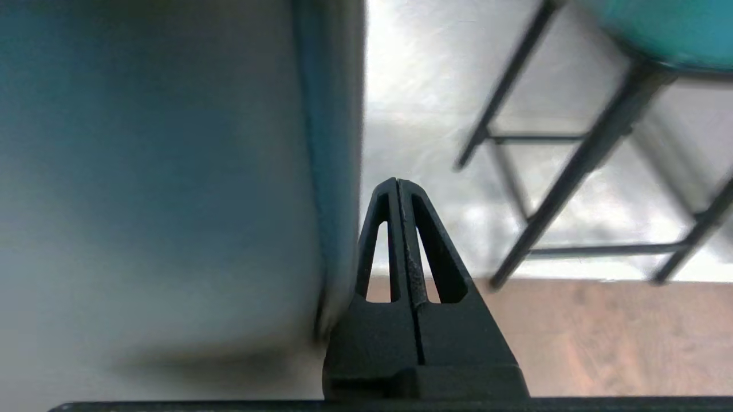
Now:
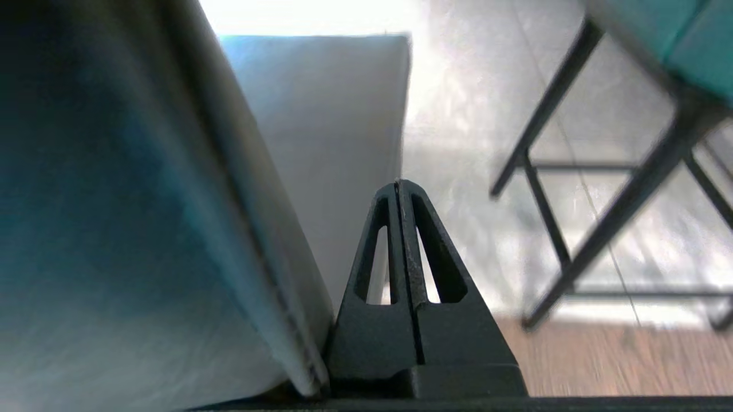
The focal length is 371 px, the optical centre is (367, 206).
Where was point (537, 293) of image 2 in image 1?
[501, 256]
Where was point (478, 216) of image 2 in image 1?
[444, 187]
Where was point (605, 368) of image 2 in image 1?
[561, 320]
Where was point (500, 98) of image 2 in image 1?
[463, 75]
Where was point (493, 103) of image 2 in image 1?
[457, 80]
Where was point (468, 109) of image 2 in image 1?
[433, 85]
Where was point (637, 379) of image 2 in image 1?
[589, 329]
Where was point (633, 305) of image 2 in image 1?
[584, 261]
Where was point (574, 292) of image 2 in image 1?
[532, 251]
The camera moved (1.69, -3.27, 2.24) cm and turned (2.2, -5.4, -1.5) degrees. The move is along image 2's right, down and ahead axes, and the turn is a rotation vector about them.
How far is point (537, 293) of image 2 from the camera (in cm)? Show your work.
Same point in image 1: (501, 256)
Lens distortion: small
Without the rotation = (501, 256) rotated by (-2.2, 5.4, 1.5) degrees = (541, 277)
Parallax in y = 277 - 293 = -16 px
Pixels from centre = 277 - 206 = 71 px
Depth = (focal length · move down - pixels from centre · move ahead) / parallax = (371 · (-3.27) - 71 · 2.24) / (-16) = (-1213.17 - 159.04) / (-16) = -1372.21 / (-16) = 85.8 cm
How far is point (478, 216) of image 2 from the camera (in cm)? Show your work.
Same point in image 1: (444, 187)
Lens distortion: small
Without the rotation = (444, 187) rotated by (-2.2, 5.4, 1.5) degrees = (482, 204)
Parallax in y = 204 - 216 = -12 px
Pixels from centre = 204 - 206 = -2 px
Depth = (focal length · move down - pixels from centre · move ahead) / parallax = (371 · (-3.27) - (-2) · 2.24) / (-12) = (-1213.17 - (-4.48)) / (-12) = -1208.69 / (-12) = 100.7 cm
